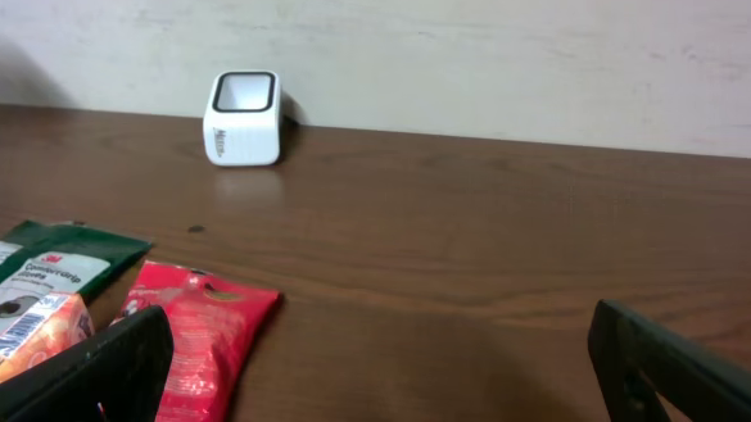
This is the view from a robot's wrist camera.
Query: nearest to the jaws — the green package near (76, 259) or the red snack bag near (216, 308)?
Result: The red snack bag
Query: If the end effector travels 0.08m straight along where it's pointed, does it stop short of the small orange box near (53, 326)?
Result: Yes
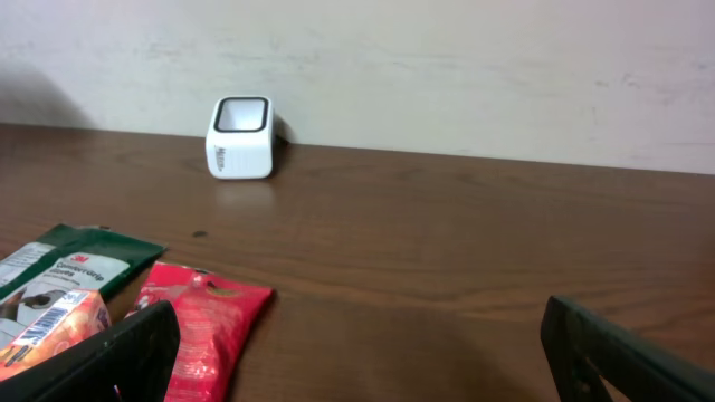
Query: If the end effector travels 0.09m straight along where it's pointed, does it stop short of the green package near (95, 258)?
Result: Yes
